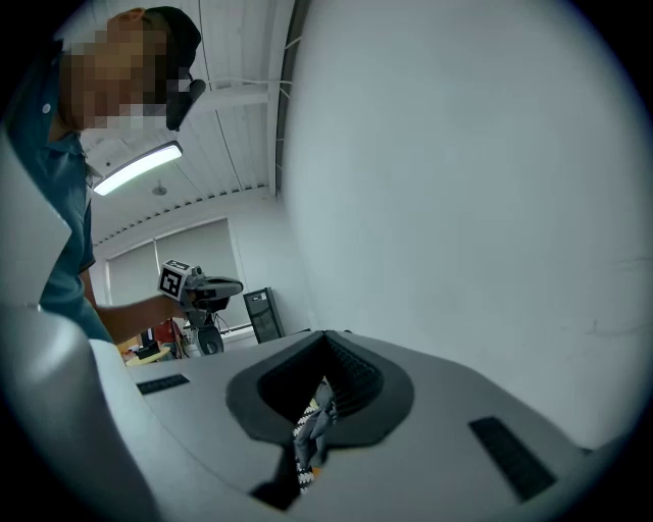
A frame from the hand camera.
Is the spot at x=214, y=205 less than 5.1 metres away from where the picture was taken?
Yes.
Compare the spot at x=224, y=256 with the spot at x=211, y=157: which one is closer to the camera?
The spot at x=211, y=157.
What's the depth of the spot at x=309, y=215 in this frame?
1.33 metres.
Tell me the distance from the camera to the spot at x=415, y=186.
0.35 metres.
